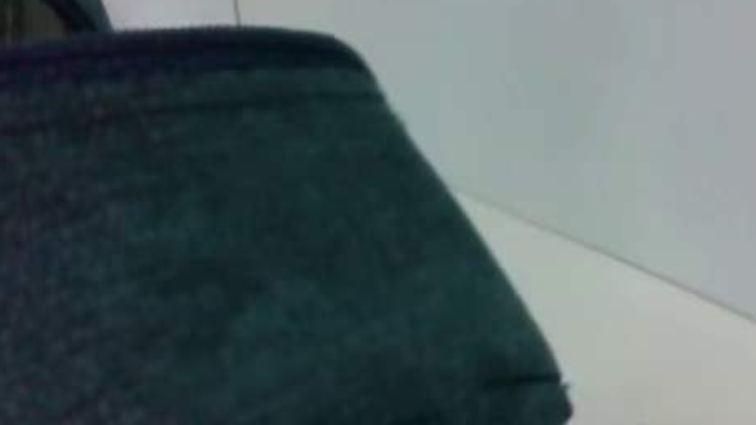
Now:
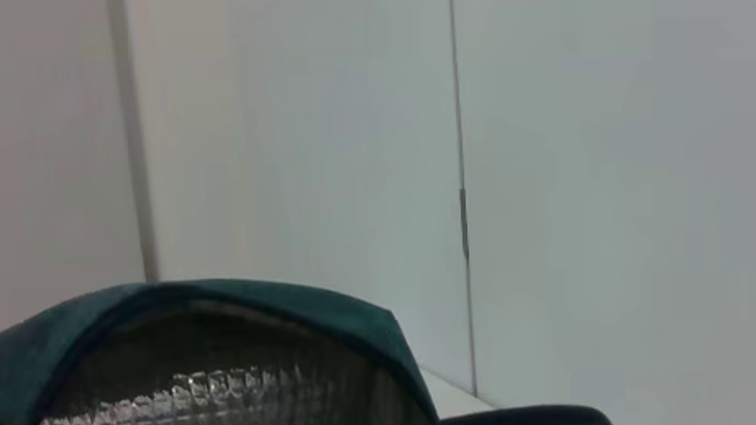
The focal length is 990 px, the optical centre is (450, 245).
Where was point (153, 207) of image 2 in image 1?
out of view
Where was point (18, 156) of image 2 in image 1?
out of view
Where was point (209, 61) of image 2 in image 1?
out of view
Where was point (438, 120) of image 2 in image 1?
out of view
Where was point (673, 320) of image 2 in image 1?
out of view
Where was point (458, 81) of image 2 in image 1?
out of view
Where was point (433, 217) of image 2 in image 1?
out of view
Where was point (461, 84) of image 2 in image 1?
out of view
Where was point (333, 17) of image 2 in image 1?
out of view
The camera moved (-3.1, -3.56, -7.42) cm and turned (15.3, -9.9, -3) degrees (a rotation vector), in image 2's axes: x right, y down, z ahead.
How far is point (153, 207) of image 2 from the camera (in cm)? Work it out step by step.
Match in image 1: out of view, so can't triangulate
Estimated depth ≈ 126.5 cm
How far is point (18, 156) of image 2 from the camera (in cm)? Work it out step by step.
Match in image 1: out of view, so can't triangulate
Estimated depth ≈ 128.4 cm
